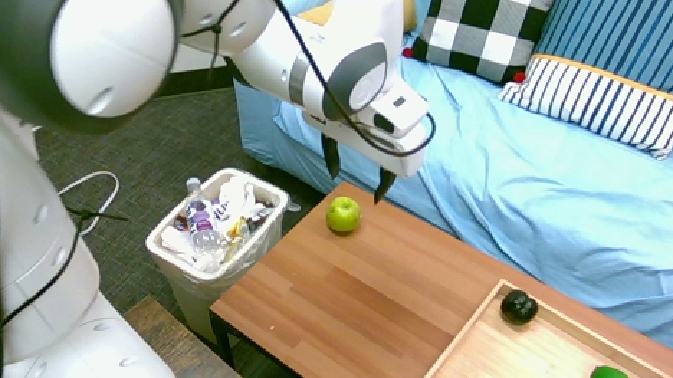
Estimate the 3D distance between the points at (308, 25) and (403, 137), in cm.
19.3
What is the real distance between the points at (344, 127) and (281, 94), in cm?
17.5
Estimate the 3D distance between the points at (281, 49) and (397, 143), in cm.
21.3
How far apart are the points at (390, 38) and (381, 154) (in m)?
0.179
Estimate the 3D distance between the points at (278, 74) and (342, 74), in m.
0.081
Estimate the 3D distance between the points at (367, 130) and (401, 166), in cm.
7.0
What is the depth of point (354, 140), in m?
0.832
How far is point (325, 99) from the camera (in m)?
0.637
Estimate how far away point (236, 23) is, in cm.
43.6
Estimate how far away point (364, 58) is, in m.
0.633
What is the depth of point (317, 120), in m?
0.869
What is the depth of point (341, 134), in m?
0.846
